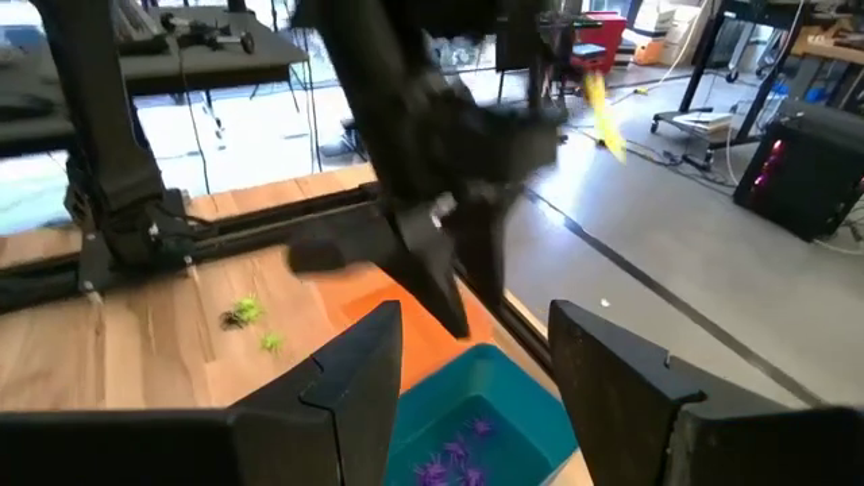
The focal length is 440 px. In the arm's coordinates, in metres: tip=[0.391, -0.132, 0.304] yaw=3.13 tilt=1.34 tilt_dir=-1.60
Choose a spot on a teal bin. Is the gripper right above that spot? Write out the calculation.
Teal bin: at (481, 427)
Going straight down, the gripper lands: below the picture
Error right in the picture ~ 0.044 m
Error up in the picture ~ 0.168 m
Picture right, in the arm's axes = (cos(yaw), sin(yaw)) = (cos(3.13), sin(3.13)) = (-1.000, 0.012)
Picture up, in the arm's axes = (-sin(yaw), cos(yaw)) = (-0.012, -1.000)
Move = error right * picture right + error up * picture up = 0.044 * (-1.000, 0.012) + 0.168 * (-0.012, -1.000) = (-0.046, -0.167) m
Goal = tip + move = (0.391, -0.132) + (-0.046, -0.167) = (0.345, -0.299) m
Length of the move = sqrt((-0.046)**2 + (-0.167)**2) = 0.173 m
Lined up (within 0.02 m)? 0.173 >= 0.02, so no
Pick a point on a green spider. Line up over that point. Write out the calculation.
Green spider: at (272, 339)
Going straight down, the gripper lands: below the picture
Error right in the picture ~ -0.185 m
Error up in the picture ~ 0.267 m
Picture right, in the arm's axes = (cos(yaw), sin(yaw)) = (cos(3.13), sin(3.13)) = (-1.000, 0.012)
Picture up, in the arm's axes = (-sin(yaw), cos(yaw)) = (-0.012, -1.000)
Move = error right * picture right + error up * picture up = -0.185 * (-1.000, 0.012) + 0.267 * (-0.012, -1.000) = (0.182, -0.269) m
Goal = tip + move = (0.391, -0.132) + (0.182, -0.269) = (0.573, -0.401) m
Length of the move = sqrt(0.182**2 + (-0.269)**2) = 0.325 m
Already lined up (within 0.02 m)? 0.325 >= 0.02, so no
